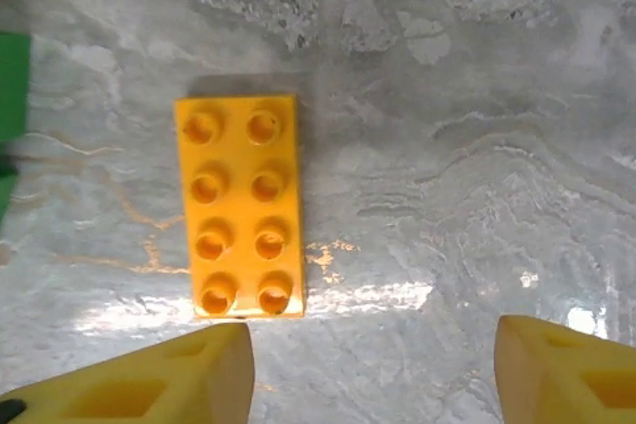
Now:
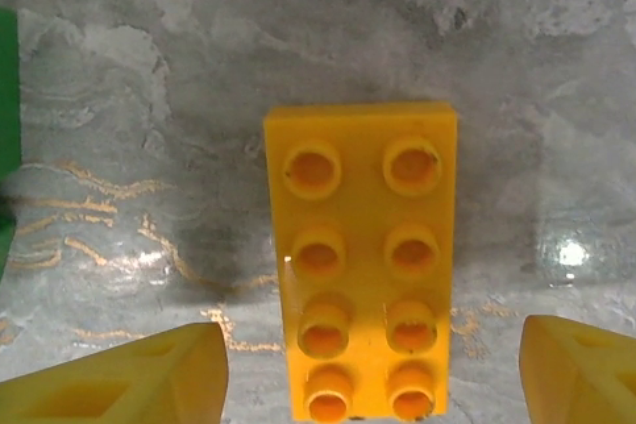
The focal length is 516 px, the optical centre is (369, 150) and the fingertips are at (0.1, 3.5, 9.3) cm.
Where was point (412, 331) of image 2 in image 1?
[273, 247]
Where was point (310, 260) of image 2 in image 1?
[200, 190]
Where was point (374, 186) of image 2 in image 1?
[241, 143]
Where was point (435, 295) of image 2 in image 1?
[286, 221]
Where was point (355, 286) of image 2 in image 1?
[232, 213]
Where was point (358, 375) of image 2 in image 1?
[238, 282]
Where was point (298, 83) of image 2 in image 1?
[201, 82]
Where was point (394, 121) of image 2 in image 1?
[252, 101]
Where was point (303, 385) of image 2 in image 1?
[200, 288]
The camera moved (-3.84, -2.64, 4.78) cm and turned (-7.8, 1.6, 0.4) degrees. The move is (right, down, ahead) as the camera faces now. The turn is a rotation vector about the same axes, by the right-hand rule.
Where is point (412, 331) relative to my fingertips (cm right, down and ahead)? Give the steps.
Match in image 1: (273, 247)
Lens distortion: small
Corrected for the turn = (273, 247) rotated by (7.8, -1.6, -0.4) degrees = (260, 177)
Shift in y = 177 − 331 = -154 px
Pixels from centre = 177 − 150 = 27 px
Depth = (focal length × move down − pixels from centre × move ahead) ÷ shift = (516 × (-2.64) − 27 × 4.78) ÷ (-154) = (-1362.24 − 129.06) ÷ (-154) = -1491.3 ÷ (-154) = 9.7 cm
Right of the camera = (x − centre x) × depth ÷ focal length = (412 − 369) × 9.7 ÷ 516 = 0.8 cm
Down from the camera = (y − centre y) × depth ÷ focal length = (331 − 150) × 9.7 ÷ 516 = 3.4 cm
From the fingertips = (right, down, depth) − fingertips = (0.8, 3.4, 9.7) − (0.1, 3.5, 9.3) = (0.7, -0.1, 0.4) cm
Between the fingers? yes
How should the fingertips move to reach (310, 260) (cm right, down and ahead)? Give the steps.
Match in image 1: (200, 190)
Lens distortion: small
Corrected for the turn = (200, 190) rotated by (7.8, -1.6, -0.4) degrees = (184, 121)
Shift in y = 121 − 260 = -139 px
Pixels from centre = 121 − 150 = -29 px
Depth = (focal length × move down − pixels from centre × move ahead) ÷ shift = (516 × (-2.64) − (-29) × 4.78) ÷ (-139) = (-1362.24 − (-138.62)) ÷ (-139) = -1223.62 ÷ (-139) = 8.8 cm
Right of the camera = (x − centre x) × depth ÷ focal length = (310 − 369) × 8.8 ÷ 516 = -1.0 cm
Down from the camera = (y − centre y) × depth ÷ focal length = (260 − 150) × 8.8 ÷ 516 = 1.9 cm
From the fingertips = (right, down, depth) − fingertips = (-1.0, 1.9, 8.8) − (0.1, 3.5, 9.3) = (-1.1, -1.6, -0.5) cm
Between the fingers? maybe
